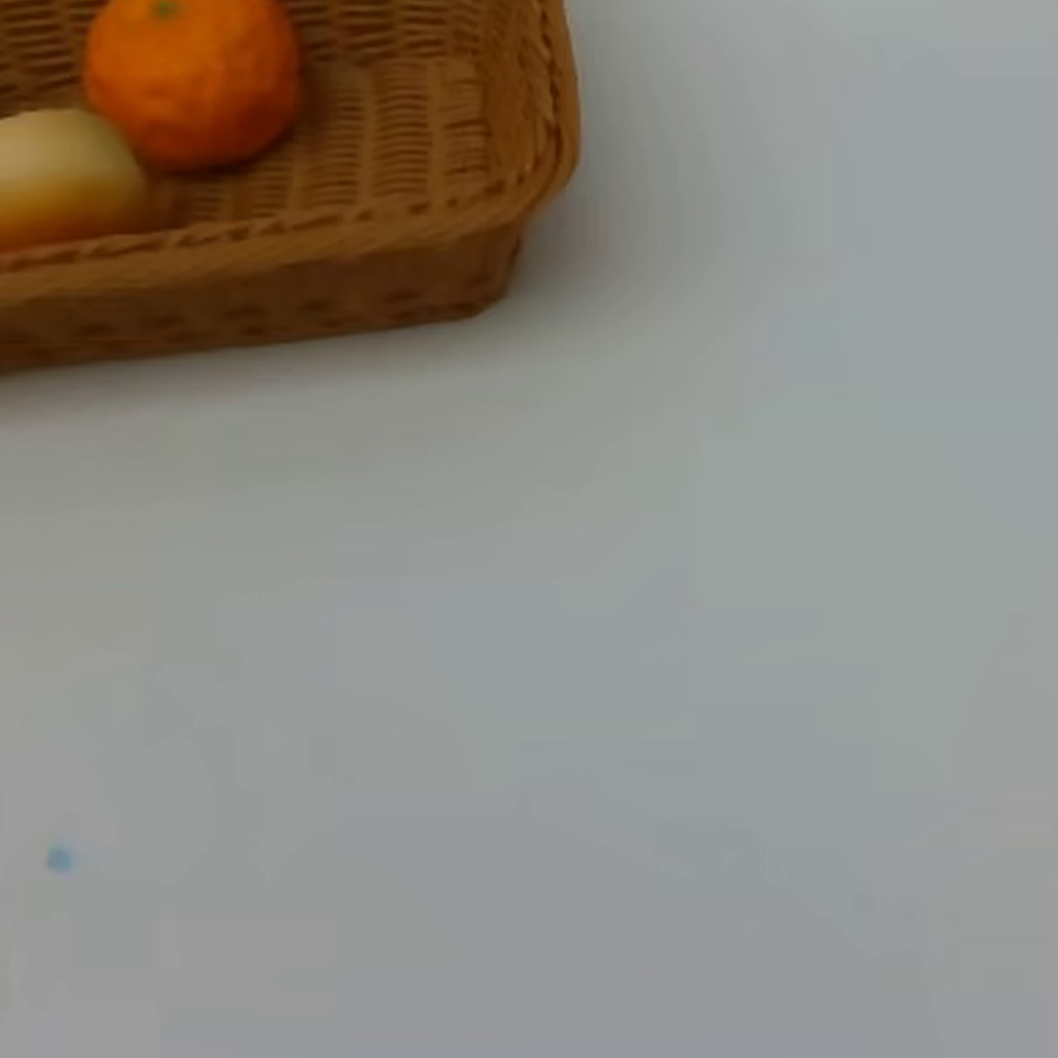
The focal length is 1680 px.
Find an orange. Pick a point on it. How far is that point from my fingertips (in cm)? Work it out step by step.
Where the fingertips would meet: pixel (581, 832), depth: about 12.0 cm
Orange: pixel (191, 68), depth: about 56.3 cm
Ahead = object depth - fingertip depth = 56.3 - 12.0 = 44.3 cm
Right of the fingertips: about -11.3 cm
Down from the fingertips: about -14.1 cm
Total distance = sqrt(ahead^2 + right^2 + down^2) = sqrt(44.3^2 + (-11.3)^2 + (-14.1)^2) = 47.8 cm
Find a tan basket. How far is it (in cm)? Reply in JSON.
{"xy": [383, 219], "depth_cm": 48.6}
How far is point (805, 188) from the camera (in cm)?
57.5
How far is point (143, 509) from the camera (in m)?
0.509
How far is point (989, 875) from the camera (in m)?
0.392
